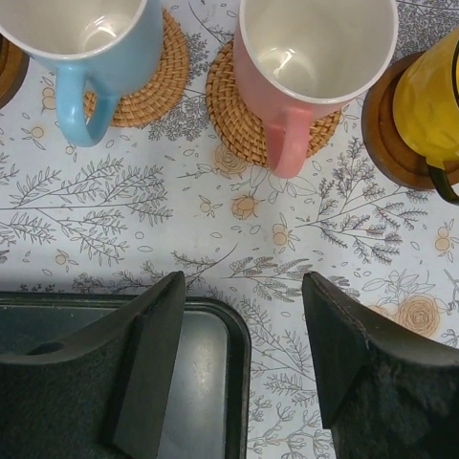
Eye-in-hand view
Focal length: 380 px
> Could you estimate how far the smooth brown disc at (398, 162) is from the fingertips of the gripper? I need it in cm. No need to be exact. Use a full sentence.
The smooth brown disc at (398, 162) sits 20 centimeters from the gripper's fingertips.
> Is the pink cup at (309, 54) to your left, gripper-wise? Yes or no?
no
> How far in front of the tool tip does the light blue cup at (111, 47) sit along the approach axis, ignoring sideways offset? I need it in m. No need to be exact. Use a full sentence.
The forward distance from the fingertips along the approach axis to the light blue cup at (111, 47) is 0.10 meters.
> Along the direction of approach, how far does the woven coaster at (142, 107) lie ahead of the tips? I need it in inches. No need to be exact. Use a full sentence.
The fingertips would come level with the woven coaster at (142, 107) after a forward move of 7 inches.
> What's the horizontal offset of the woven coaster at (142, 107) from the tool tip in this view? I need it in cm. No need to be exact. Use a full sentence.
Taken left-right from the claw, the woven coaster at (142, 107) is located 8 centimeters left.
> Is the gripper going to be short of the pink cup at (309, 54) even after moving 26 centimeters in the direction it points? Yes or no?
no
